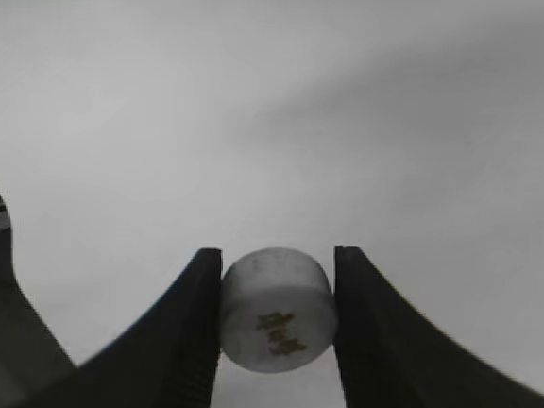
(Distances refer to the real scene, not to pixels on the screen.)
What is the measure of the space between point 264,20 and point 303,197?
0.348 feet

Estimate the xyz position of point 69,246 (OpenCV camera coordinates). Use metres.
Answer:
(-0.127, 0.027, 0.297)

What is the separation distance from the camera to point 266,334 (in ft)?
0.35

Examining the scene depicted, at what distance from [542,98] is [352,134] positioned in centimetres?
11.2

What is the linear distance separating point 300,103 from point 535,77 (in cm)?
13.7

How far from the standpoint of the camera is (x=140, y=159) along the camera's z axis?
0.917 ft

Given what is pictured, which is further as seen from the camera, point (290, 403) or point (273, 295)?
point (290, 403)

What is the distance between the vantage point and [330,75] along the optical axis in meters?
0.26

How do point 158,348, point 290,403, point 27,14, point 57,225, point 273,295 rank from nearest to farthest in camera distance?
point 158,348
point 273,295
point 27,14
point 57,225
point 290,403

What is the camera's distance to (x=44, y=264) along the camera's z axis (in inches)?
11.86

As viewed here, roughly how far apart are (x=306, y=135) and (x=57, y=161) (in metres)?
0.15

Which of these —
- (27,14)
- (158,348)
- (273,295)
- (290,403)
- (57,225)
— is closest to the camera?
(158,348)

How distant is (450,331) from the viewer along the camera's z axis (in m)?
0.32

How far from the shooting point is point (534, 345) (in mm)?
316

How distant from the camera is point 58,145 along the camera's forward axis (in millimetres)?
277

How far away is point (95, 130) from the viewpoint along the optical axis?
0.27m

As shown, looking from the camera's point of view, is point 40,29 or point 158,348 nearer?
point 158,348

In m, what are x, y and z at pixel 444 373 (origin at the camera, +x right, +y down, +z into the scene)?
(0.025, 0.024, 0.068)

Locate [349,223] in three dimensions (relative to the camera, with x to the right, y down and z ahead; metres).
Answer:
(0.049, 0.012, 0.291)

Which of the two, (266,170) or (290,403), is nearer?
(266,170)

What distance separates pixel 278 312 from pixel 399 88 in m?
0.20

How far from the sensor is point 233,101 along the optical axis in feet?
0.88

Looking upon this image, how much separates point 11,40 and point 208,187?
0.14 metres
